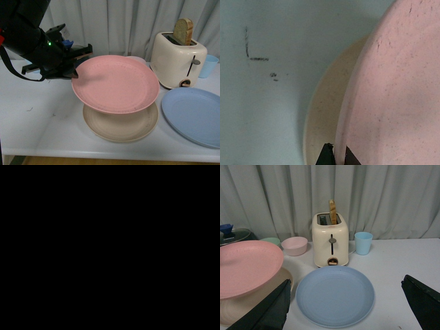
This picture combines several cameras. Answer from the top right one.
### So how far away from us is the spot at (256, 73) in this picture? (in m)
The spot at (256, 73) sits about 0.207 metres away.

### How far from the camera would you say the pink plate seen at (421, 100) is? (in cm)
It's 13.6 centimetres away.

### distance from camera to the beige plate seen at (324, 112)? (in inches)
It's roughly 7.8 inches from the lens.

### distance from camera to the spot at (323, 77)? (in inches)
Close to 7.7 inches.

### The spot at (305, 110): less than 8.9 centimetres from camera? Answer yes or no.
no

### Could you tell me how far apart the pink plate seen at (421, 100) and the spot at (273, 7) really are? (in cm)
roughly 15.8 centimetres

